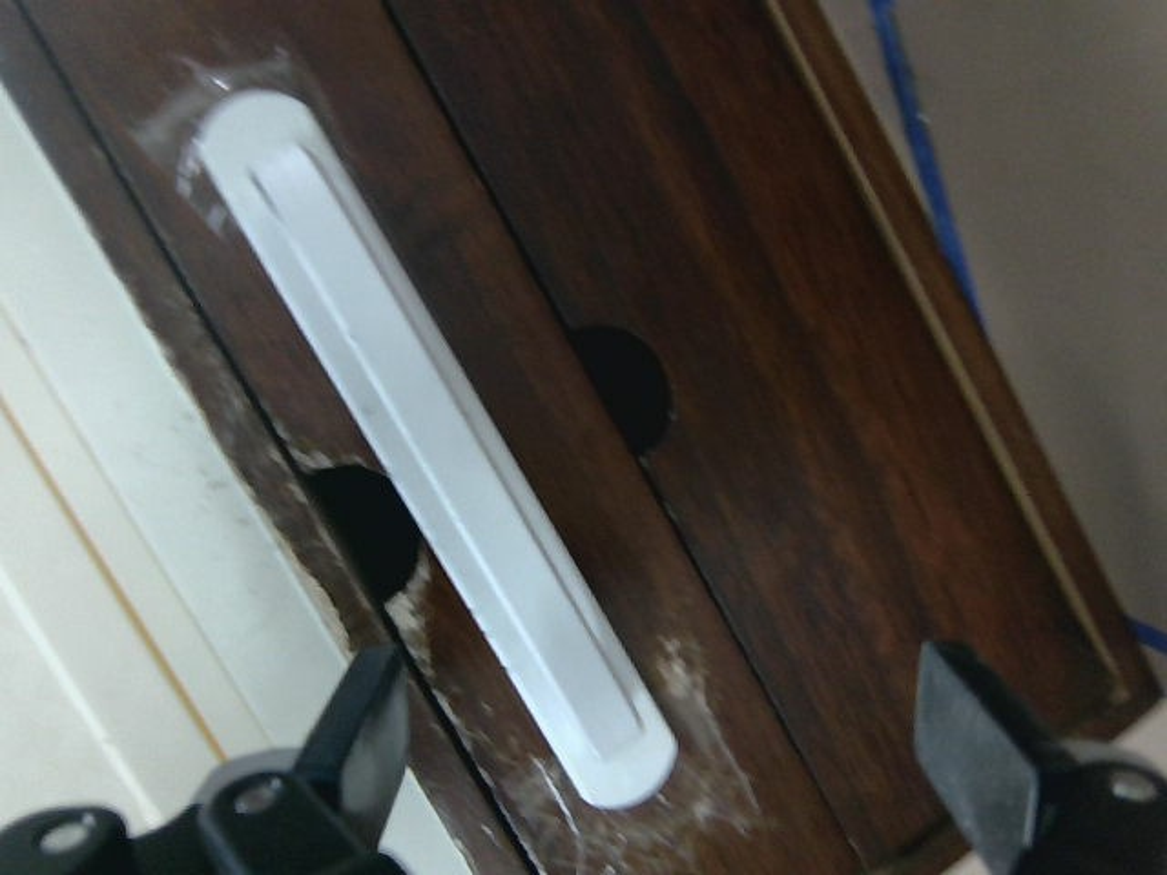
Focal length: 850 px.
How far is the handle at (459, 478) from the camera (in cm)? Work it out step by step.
True size ≈ 20.9 cm
Edge pixels: (232, 97), (648, 796)
Size in pixels = √((648 − 232)² + (796 − 97)²) = 813 px
Distance from the camera = focal length × true size / size in pixels = 850 × 20.9 / 813 = 21.9 cm
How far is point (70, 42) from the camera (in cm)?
20.6
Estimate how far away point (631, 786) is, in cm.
22.8
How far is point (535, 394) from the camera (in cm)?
22.8
